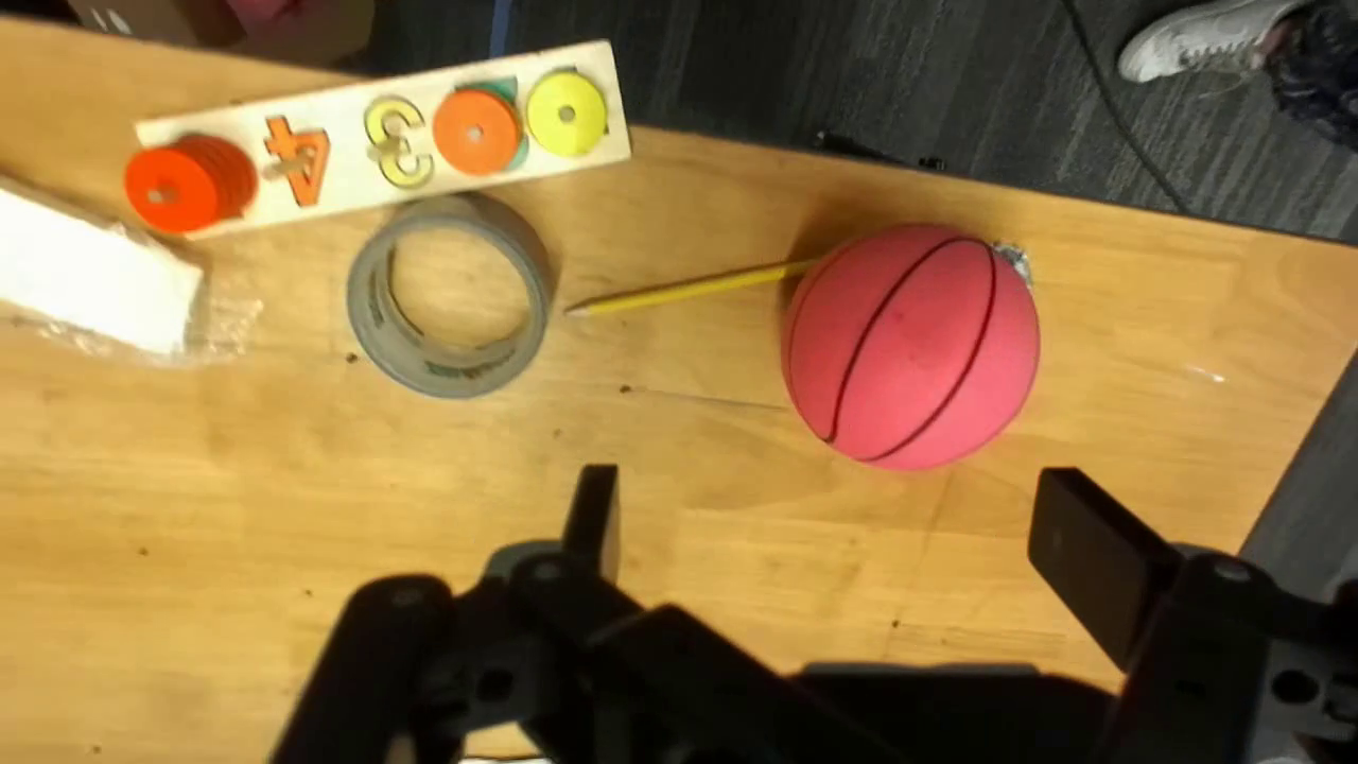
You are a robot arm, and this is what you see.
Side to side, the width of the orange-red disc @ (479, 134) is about 3.8 centimetres.
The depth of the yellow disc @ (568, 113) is 35.2 centimetres.
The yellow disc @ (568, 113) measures 3.6 centimetres across.
